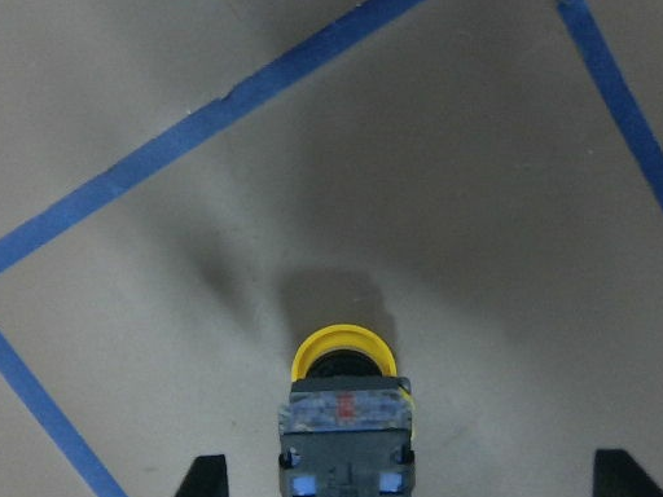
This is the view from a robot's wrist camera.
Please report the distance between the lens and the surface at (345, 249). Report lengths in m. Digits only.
0.220
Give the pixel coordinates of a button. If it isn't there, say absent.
(343, 436)
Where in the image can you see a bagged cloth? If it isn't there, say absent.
absent
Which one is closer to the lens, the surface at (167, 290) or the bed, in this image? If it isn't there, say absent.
absent
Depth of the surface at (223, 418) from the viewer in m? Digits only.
0.231
